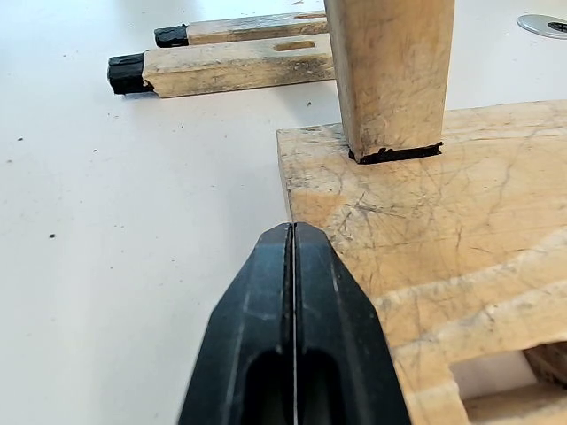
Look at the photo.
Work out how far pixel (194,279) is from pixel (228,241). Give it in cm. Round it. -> about 2 centimetres
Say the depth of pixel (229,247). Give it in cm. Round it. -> about 12 centimetres
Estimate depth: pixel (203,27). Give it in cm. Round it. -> about 24 centimetres
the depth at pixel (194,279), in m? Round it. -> about 0.11 metres
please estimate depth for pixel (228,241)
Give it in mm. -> about 123 millimetres
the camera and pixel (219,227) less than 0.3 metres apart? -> yes
